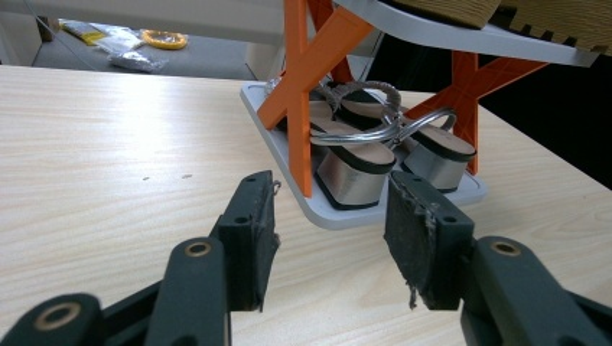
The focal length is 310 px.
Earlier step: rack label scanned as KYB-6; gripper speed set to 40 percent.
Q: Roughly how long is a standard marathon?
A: About 42.2 kilometres
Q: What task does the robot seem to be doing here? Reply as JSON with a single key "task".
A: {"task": "handling shoes on a small shoe rack"}
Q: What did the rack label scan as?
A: KYB-6
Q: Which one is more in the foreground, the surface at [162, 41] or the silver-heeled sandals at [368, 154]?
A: silver-heeled sandals at [368, 154]
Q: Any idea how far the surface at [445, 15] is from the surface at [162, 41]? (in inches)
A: 88.5
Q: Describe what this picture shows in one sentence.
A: A dark two-fingered gripper reaches over a light wood-grain table toward a small grey and orange rack with silver-heeled sandals on its lower shelf and brown footwear above.
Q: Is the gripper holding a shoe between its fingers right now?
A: No, there is nothing between the gripper's fingers.
